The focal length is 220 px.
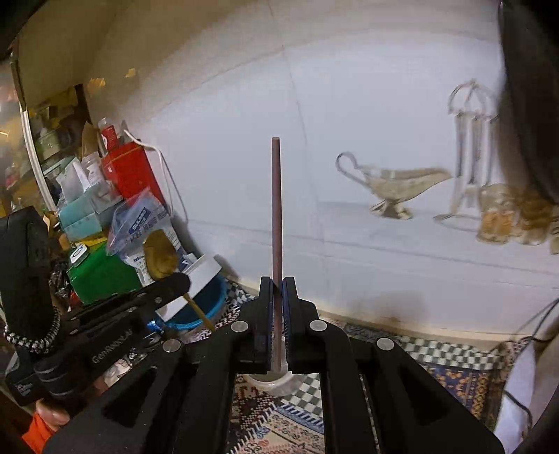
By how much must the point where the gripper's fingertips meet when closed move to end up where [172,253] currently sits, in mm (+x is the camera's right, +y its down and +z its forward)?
(-84, -18, 32)

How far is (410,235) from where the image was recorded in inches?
9.08

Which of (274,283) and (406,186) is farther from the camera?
(406,186)

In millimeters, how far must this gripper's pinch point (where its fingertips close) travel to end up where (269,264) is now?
295

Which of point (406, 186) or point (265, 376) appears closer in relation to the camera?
point (406, 186)

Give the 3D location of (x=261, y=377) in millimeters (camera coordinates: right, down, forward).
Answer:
(-18, 216, 264)

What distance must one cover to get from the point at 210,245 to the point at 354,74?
467 millimetres

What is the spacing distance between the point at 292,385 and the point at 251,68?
0.459m

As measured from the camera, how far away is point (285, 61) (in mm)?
187

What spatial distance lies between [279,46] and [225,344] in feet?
0.890

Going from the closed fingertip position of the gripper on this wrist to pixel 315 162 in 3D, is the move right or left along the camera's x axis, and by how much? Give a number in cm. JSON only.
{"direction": "right", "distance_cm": 5.0}

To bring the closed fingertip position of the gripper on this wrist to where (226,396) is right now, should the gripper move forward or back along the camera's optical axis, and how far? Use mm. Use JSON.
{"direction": "back", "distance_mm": 83}

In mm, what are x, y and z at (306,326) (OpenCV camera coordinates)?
(13, 37, 77)

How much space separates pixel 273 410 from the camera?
273 millimetres

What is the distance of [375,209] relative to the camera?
0.789 ft

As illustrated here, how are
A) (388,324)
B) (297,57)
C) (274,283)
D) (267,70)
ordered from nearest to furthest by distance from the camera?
1. (274,283)
2. (297,57)
3. (267,70)
4. (388,324)

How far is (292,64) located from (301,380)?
463 millimetres

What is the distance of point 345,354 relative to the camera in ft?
0.197

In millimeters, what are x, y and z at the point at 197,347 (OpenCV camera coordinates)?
(-28, 43, 68)

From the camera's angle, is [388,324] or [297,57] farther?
[388,324]

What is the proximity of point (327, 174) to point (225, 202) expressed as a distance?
0.676 feet

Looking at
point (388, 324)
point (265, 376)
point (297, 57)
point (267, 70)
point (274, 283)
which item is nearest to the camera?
point (274, 283)

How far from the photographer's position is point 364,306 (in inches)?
13.58

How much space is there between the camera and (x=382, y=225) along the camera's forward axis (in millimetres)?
247

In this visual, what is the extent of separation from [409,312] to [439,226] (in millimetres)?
175

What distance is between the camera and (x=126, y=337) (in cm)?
8.8

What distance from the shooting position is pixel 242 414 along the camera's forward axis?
273 millimetres
